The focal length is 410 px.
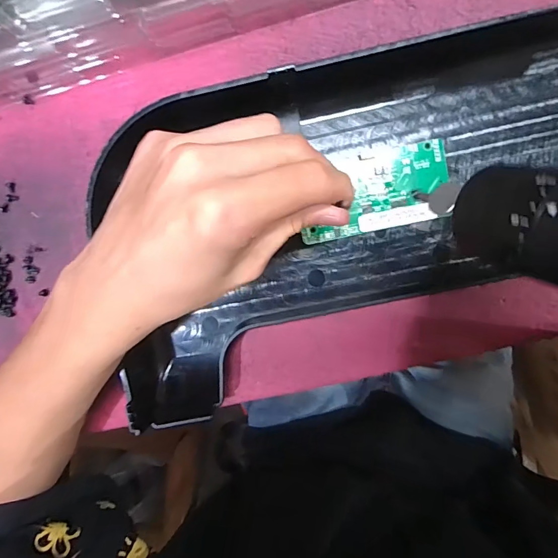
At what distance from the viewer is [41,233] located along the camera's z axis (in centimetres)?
27.6

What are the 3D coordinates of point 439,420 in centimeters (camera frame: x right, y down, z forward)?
(18.8, 16.6, 47.5)

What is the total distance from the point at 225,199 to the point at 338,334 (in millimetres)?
162

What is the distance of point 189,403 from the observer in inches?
10.34

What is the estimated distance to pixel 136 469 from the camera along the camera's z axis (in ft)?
2.78

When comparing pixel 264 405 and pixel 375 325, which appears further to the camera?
pixel 264 405

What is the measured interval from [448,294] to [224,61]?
8.22 inches

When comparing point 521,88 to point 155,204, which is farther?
point 521,88

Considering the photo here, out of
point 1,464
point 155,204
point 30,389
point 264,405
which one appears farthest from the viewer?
point 264,405

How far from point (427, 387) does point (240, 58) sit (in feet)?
1.33

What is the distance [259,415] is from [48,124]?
1.249 ft

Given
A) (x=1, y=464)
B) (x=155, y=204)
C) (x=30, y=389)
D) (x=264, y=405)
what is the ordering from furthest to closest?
(x=264, y=405), (x=1, y=464), (x=30, y=389), (x=155, y=204)

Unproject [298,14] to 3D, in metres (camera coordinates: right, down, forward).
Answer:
(0.013, -0.166, 0.256)

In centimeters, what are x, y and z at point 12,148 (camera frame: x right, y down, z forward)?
(-17.9, -8.8, 27.3)

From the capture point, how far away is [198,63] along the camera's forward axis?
259 millimetres

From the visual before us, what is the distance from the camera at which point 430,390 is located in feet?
1.58

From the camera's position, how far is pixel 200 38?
0.839 ft

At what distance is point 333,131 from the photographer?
25.8 centimetres

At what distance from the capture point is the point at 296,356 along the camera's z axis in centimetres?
28.2

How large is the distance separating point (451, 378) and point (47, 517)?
41.5cm

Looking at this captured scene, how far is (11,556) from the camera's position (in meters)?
0.24

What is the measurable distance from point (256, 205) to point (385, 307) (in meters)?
0.15

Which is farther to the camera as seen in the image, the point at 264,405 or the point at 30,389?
the point at 264,405
